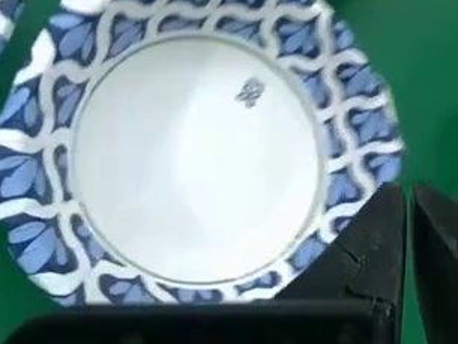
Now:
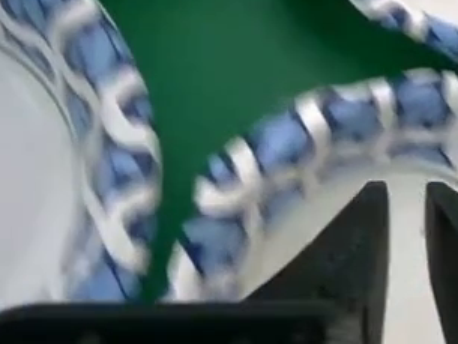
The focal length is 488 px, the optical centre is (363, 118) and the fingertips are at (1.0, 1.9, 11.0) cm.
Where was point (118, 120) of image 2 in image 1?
out of view
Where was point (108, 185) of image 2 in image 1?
out of view
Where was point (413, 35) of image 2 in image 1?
out of view
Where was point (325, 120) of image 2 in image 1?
out of view
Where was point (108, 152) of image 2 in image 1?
out of view
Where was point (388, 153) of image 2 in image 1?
[214, 22]
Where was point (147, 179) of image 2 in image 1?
out of view
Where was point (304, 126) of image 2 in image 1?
out of view
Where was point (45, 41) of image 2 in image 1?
out of view
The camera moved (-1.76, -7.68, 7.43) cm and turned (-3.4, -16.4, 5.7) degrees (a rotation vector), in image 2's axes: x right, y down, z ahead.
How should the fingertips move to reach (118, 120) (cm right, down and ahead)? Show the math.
Same point in image 1: out of view, so can't triangulate
Estimated depth ≈ 14.7 cm
Right of the camera = (x - centre x) · depth / focal length = (118 - 363) · 14.7 / 488 = -7.4 cm
Down from the camera = (y - centre y) · depth / focal length = (120 - 118) · 14.7 / 488 = 0.1 cm
From the fingertips = (right, down, depth) - fingertips = (-7.4, 0.1, 14.7) - (1.0, 1.9, 11.0) = (-8.4, -1.8, 3.7) cm
Between the fingers? no
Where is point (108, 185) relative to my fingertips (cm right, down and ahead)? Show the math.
Same point in image 1: out of view, so can't triangulate
Estimated depth ≈ 14.6 cm
Right of the camera = (x - centre x) · depth / focal length = (108 - 363) · 14.6 / 488 = -7.6 cm
Down from the camera = (y - centre y) · depth / focal length = (185 - 118) · 14.6 / 488 = 2.0 cm
From the fingertips = (right, down, depth) - fingertips = (-7.6, 2.0, 14.6) - (1.0, 1.9, 11.0) = (-8.6, 0.1, 3.6) cm
Between the fingers? no
